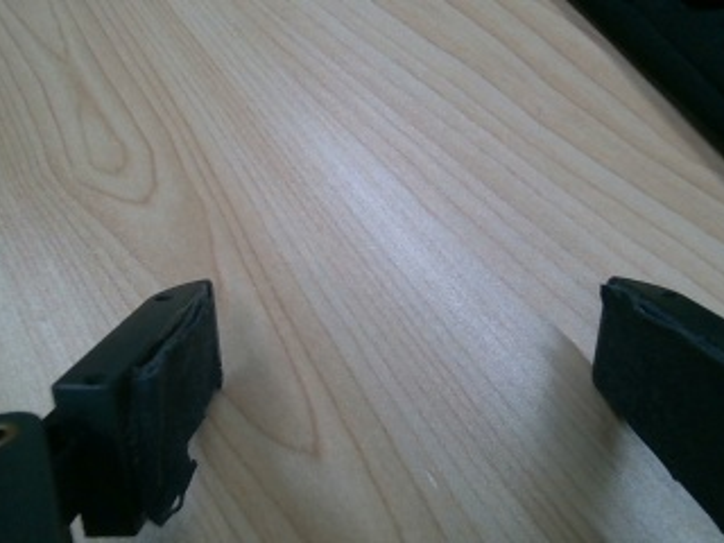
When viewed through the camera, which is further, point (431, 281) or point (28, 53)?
point (28, 53)

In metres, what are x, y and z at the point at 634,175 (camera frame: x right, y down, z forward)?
(0.073, -0.026, 0.130)

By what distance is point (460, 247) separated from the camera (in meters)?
0.119

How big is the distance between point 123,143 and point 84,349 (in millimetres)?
60

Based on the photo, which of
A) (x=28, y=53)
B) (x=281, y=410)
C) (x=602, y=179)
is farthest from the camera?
(x=28, y=53)

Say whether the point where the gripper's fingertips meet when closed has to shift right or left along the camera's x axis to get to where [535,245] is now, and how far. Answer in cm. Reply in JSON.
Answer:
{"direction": "right", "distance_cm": 3.3}

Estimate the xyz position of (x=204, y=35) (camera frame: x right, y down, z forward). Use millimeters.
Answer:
(-51, -76, 158)

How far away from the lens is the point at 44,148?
135 millimetres

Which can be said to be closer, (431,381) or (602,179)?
(431,381)

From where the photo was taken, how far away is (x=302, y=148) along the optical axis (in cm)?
13.4

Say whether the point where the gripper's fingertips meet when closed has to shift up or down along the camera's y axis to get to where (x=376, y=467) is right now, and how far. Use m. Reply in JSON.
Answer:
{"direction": "down", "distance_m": 0.032}

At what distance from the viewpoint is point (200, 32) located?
0.521 ft

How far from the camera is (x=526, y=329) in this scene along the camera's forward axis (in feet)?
0.360

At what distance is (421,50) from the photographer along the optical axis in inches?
6.08

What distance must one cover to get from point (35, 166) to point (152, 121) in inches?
1.29

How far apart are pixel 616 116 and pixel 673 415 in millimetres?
101

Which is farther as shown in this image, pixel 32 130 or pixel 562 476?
pixel 32 130

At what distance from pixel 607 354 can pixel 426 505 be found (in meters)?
0.044

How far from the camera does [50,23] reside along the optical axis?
6.36 inches

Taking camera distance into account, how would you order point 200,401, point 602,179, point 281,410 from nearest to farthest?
point 200,401 < point 281,410 < point 602,179

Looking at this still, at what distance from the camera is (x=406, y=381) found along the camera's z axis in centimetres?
10.4

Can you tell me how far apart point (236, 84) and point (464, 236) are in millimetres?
83

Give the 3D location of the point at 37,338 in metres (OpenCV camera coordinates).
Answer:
(-0.072, 0.015, 0.108)

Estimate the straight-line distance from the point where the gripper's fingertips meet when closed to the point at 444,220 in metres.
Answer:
0.025

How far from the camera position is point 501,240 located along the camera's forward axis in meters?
0.120

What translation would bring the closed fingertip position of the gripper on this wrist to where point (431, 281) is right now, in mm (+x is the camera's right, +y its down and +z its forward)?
(7, -4, 2)
